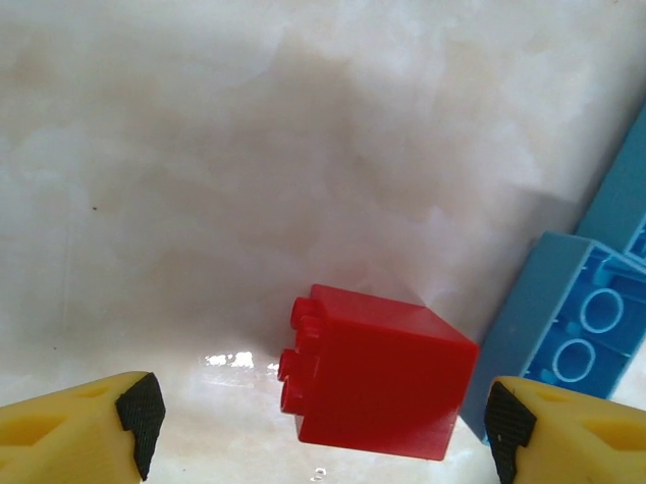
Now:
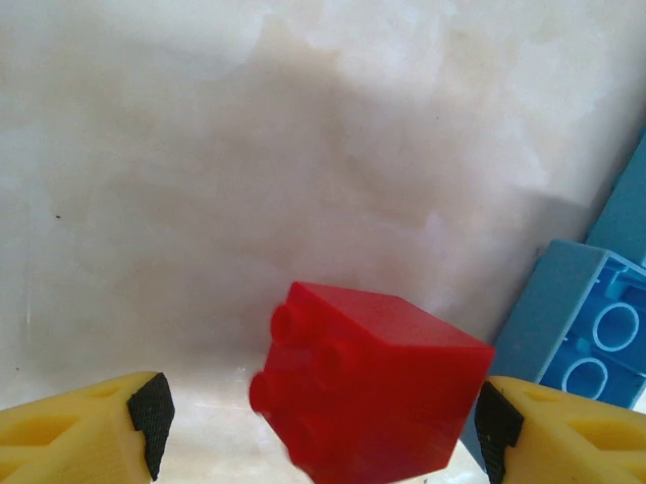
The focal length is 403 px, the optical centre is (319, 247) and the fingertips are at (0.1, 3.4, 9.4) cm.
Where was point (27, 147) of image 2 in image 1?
[68, 145]
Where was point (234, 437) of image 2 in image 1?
[251, 415]
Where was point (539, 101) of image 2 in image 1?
[532, 105]
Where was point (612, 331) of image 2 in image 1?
[598, 314]
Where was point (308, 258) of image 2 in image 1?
[320, 248]
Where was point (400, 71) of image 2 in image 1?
[405, 78]
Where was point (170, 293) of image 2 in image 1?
[194, 280]
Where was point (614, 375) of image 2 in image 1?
[601, 355]
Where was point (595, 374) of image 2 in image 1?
[583, 354]
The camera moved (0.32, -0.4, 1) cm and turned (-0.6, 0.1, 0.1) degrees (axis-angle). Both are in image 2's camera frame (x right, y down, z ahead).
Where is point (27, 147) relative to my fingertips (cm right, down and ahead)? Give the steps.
In image 1: (68, 145)
Lens distortion: small
With the camera's turn undone = (68, 145) rotated by (0.6, -0.1, -0.1) degrees = (66, 141)
Disparity in x = 66 - 27 = 39 px
Pixels from centre = 66 - 319 = -253 px
Depth = (focal length * move right - pixels from centre * move ahead) / disparity = (403 * 0.32 - (-253) * 1) / 39 = (128.96 - (-253)) / 39 = 381.96 / 39 = 9.8 cm
Right of the camera = (x - centre x) * depth / focal length = (27 - 319) * 9.8 / 403 = -7.1 cm
Down from the camera = (y - centre y) * depth / focal length = (147 - 247) * 9.8 / 403 = -2.4 cm
Offset = (right, down, depth) - fingertips = (-7.1, -2.4, 9.8) - (0.1, 3.4, 9.4) = (-7.2, -5.8, 0.4) cm
Is that point where the fingertips would close? no
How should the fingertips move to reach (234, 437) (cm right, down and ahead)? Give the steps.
In image 1: (251, 415)
Lens distortion: small
With the camera's turn undone = (251, 415) rotated by (0.6, -0.1, -0.1) degrees = (251, 410)
Disparity in y = 410 - 437 = -27 px
Pixels from centre = 410 - 247 = 163 px
Depth = (focal length * move down - pixels from centre * move ahead) / disparity = (403 * (-0.4) - 163 * 1) / (-27) = (-161.2 - 163) / (-27) = -324.2 / (-27) = 12.0 cm
Right of the camera = (x - centre x) * depth / focal length = (234 - 319) * 12.0 / 403 = -2.5 cm
Down from the camera = (y - centre y) * depth / focal length = (437 - 247) * 12.0 / 403 = 5.7 cm
Offset = (right, down, depth) - fingertips = (-2.5, 5.7, 12.0) - (0.1, 3.4, 9.4) = (-2.6, 2.3, 2.6) cm
Is that point where the fingertips would close? no
